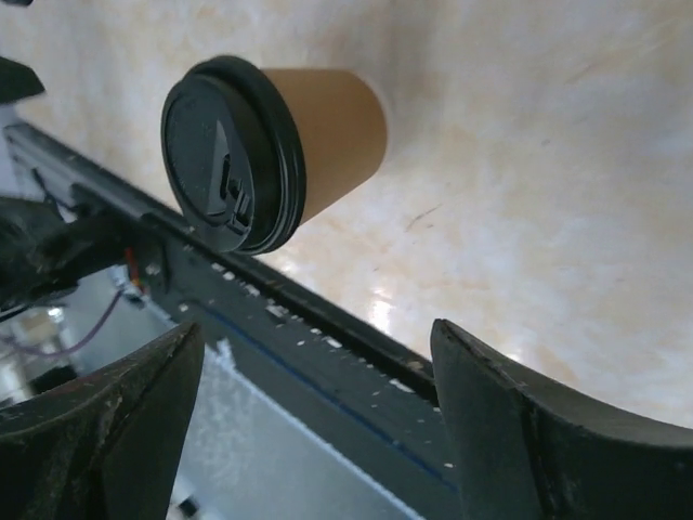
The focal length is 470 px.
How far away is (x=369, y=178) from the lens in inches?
11.02

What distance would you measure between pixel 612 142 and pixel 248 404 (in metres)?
0.416

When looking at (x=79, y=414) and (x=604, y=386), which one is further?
(x=604, y=386)

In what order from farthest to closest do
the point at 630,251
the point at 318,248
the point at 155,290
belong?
the point at 155,290 > the point at 318,248 > the point at 630,251

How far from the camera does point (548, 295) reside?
244mm

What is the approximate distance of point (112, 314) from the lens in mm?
666

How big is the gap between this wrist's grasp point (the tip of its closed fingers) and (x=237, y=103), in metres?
0.098

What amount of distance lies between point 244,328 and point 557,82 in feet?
1.115

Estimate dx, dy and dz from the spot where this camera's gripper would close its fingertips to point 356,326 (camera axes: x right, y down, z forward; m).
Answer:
(0.017, 0.028, 0.204)

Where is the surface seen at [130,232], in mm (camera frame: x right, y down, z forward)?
(-242, -31, 514)

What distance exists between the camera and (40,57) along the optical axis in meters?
0.512

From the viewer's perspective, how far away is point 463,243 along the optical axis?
26.3 centimetres

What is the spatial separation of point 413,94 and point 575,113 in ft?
0.266

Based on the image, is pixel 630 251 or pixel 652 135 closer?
pixel 652 135

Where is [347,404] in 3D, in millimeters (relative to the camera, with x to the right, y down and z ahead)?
(0, 120, 389)

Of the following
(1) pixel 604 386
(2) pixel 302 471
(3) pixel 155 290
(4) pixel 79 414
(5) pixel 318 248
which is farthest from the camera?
(3) pixel 155 290

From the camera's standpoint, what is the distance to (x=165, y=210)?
1.541 ft

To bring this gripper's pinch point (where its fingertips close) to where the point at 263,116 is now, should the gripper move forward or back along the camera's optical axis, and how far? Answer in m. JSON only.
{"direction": "forward", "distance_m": 0.038}

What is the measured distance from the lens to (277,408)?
45.7 centimetres

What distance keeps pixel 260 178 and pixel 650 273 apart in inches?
6.89

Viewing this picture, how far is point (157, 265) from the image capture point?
1.647 feet

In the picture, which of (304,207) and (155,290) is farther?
(155,290)

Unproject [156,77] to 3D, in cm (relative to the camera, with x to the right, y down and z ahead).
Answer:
(-16.0, -15.3, 38.6)

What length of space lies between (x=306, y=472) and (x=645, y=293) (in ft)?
1.202

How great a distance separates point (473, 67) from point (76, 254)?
0.441m

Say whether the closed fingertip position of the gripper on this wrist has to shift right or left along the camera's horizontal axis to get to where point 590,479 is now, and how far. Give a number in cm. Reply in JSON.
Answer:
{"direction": "right", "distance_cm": 4.2}

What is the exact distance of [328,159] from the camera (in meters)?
0.213
